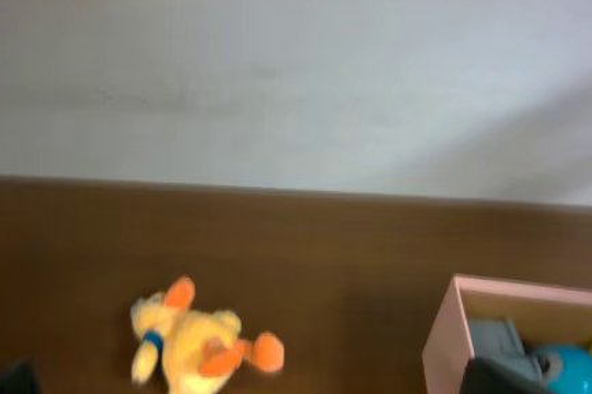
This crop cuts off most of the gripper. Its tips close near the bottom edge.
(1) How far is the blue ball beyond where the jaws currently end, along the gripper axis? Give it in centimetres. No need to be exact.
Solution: about 17 cm
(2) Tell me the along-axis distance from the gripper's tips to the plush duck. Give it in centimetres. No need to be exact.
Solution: about 21 cm
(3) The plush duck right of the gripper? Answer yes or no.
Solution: no
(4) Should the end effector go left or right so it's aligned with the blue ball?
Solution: right
